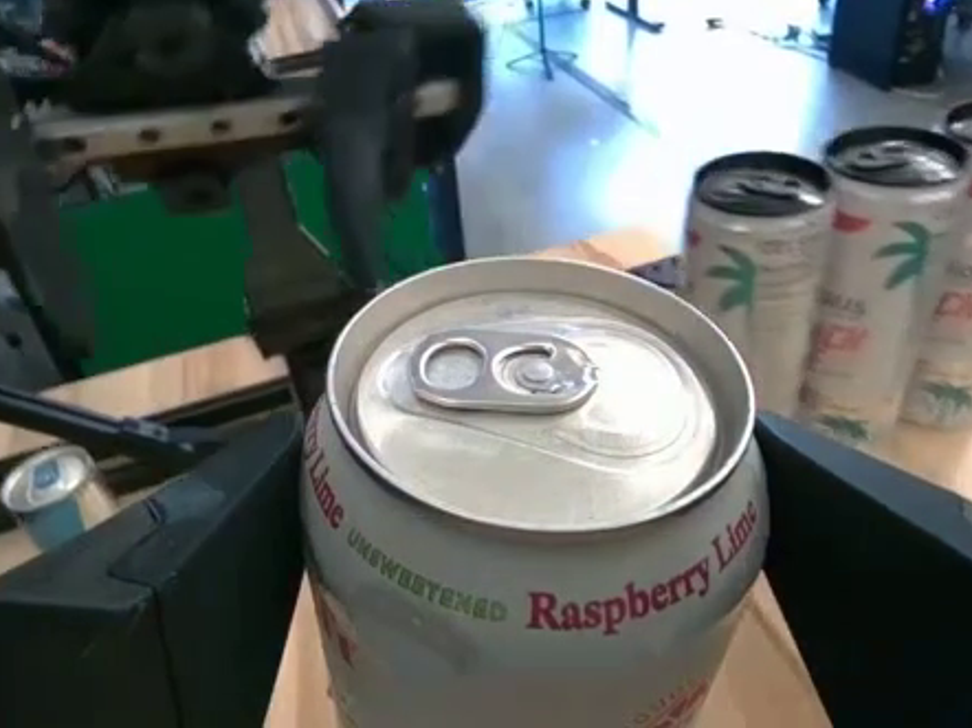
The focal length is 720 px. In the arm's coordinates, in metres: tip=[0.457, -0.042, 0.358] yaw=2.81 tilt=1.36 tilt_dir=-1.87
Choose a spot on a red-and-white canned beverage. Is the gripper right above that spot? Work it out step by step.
Red-and-white canned beverage: pixel (533, 473)
Spot straight below the gripper: (547, 452)
Error right in the picture ≈ -0.001 m
Error up in the picture ≈ -0.024 m
Picture right, in the arm's axes = (cos(yaw), sin(yaw)) = (cos(2.81), sin(2.81)) = (-0.946, 0.326)
Picture up, in the arm's axes = (-sin(yaw), cos(yaw)) = (-0.326, -0.946)
Move = error right × picture right + error up × picture up = -0.001 × (-0.946, 0.326) + (-0.024) × (-0.326, -0.946) = (0.009, 0.022) m
Goal = tip + move = (0.457, -0.042) + (0.009, 0.022) = (0.466, -0.020) m
Length of the move = √(0.009² + 0.022²) = 0.024 m
Lined up (within 0.02 m)? 0.024 ≥ 0.02, so no
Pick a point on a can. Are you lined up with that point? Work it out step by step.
Can: pixel (757, 210)
Spot straight below the gripper: (547, 452)
Error right in the picture ≈ 0.090 m
Error up in the picture ≈ 0.173 m
Picture right, in the arm's axes = (cos(yaw), sin(yaw)) = (cos(2.81), sin(2.81)) = (-0.946, 0.326)
Picture up, in the arm's axes = (-sin(yaw), cos(yaw)) = (-0.326, -0.946)
Move = error right × picture right + error up × picture up = 0.090 × (-0.946, 0.326) + 0.173 × (-0.326, -0.946) = (-0.142, -0.134) m
Goal = tip + move = (0.457, -0.042) + (-0.142, -0.134) = (0.315, -0.176) m
Length of the move = √((-0.142)² + (-0.134)²) = 0.195 m
Lined up (within 0.02 m)? 0.195 ≥ 0.02, so no
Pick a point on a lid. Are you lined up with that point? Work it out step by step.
Lid: pixel (537, 412)
Spot straight below the gripper: (547, 452)
Error right in the picture ≈ 0.000 m
Error up in the picture ≈ -0.016 m (as if seen from straight overhead; perspective puts the point's pixel above the landing spot)
Picture right, in the arm's axes = (cos(yaw), sin(yaw)) = (cos(2.81), sin(2.81)) = (-0.946, 0.326)
Picture up, in the arm's axes = (-sin(yaw), cos(yaw)) = (-0.326, -0.946)
Move = error right × picture right + error up × picture up = 0.000 × (-0.946, 0.326) + (-0.016) × (-0.326, -0.946) = (0.005, 0.015) m
Goal = tip + move = (0.457, -0.042) + (0.005, 0.015) = (0.462, -0.027) m
Length of the move = √(0.005² + 0.015²) = 0.016 m
Lined up (within 0.02 m)? 0.016 < 0.02, so yes
